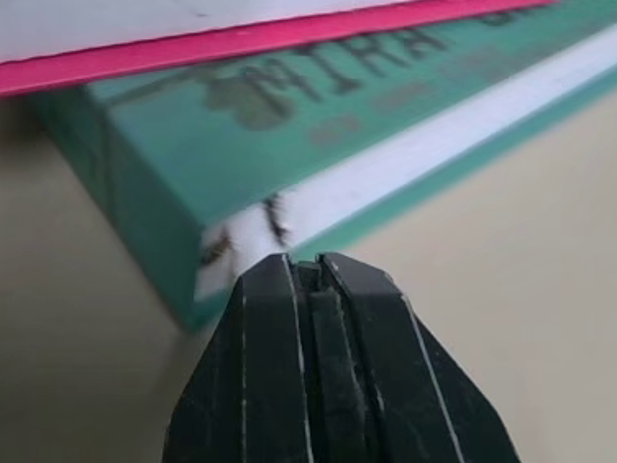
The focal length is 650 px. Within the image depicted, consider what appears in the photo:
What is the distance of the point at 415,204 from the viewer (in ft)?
0.478

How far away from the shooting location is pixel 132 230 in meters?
0.117

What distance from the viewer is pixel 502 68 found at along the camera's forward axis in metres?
0.137

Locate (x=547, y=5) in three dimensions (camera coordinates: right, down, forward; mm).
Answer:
(54, -52, 152)

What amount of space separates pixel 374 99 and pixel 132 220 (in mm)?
50

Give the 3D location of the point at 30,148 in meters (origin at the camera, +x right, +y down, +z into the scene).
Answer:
(-0.059, -0.018, 0.131)

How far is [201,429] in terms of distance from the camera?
0.061m

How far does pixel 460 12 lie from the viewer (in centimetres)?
13.6

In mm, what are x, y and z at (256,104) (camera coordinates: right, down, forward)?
(-9, -22, 112)

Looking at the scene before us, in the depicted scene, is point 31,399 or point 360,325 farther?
point 31,399

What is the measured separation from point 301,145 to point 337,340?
0.153ft

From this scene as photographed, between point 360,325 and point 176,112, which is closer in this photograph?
point 360,325

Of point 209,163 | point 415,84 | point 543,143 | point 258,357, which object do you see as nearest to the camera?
point 258,357

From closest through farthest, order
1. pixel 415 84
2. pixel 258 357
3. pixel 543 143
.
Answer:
pixel 258 357, pixel 415 84, pixel 543 143

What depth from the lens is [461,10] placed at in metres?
0.136

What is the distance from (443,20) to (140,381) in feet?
0.306

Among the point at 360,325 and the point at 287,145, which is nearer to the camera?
the point at 360,325

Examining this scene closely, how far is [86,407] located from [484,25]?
0.366 feet

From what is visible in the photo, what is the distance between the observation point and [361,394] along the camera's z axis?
0.065m

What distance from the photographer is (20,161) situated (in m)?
0.129

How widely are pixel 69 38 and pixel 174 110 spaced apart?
0.021m

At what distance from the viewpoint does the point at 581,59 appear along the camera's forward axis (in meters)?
0.160
